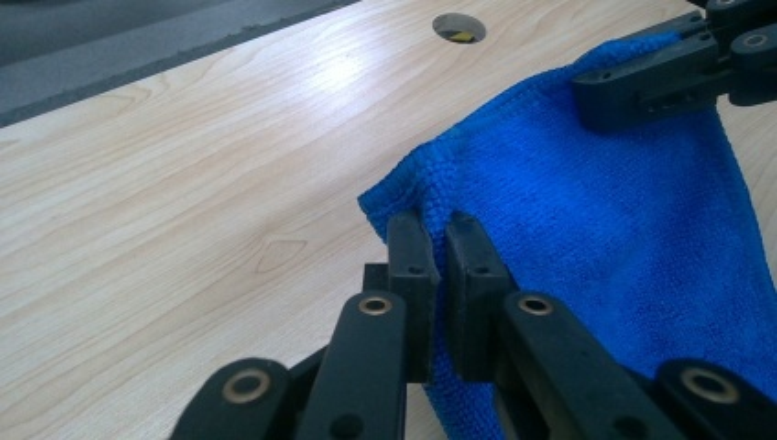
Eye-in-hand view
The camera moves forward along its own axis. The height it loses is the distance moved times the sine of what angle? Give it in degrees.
56°
